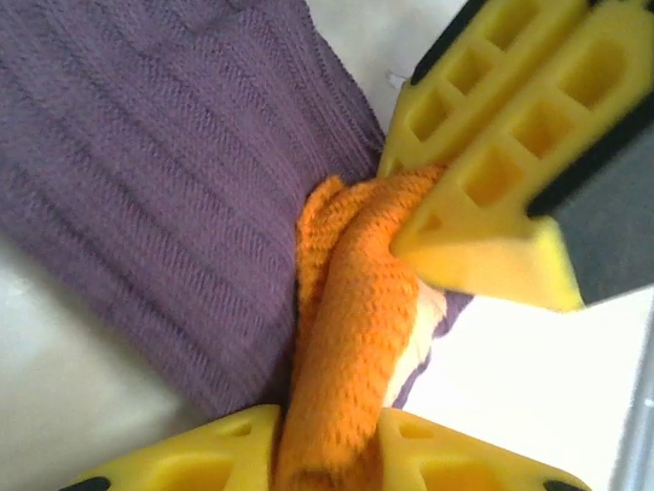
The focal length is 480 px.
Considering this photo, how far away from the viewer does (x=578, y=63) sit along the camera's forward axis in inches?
3.19

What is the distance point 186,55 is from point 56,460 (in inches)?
3.01

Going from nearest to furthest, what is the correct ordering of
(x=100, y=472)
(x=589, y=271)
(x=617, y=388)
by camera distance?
(x=100, y=472) < (x=589, y=271) < (x=617, y=388)

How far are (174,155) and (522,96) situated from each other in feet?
0.211

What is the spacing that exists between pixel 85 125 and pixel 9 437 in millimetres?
52

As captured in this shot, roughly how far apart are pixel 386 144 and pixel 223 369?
64mm

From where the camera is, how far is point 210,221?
89 mm

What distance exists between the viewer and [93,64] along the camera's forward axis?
8.5 cm

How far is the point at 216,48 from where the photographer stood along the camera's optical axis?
97 millimetres

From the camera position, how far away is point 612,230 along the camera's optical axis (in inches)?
3.17

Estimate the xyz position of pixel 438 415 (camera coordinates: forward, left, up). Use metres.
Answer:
(0.138, -0.033, -0.050)

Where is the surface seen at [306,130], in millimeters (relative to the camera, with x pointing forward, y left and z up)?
(111, 5, 27)

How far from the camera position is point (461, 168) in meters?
0.092

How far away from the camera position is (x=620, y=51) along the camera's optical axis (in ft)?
0.248

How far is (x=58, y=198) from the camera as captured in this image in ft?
0.251

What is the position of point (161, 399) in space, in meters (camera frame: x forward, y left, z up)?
(0.088, 0.031, -0.029)

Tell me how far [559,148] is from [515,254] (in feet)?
0.062

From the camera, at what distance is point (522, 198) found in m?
0.080

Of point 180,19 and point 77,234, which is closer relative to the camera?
point 77,234

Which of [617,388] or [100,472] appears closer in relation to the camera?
[100,472]

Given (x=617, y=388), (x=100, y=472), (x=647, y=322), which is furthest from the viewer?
(x=647, y=322)

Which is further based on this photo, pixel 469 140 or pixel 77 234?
pixel 469 140
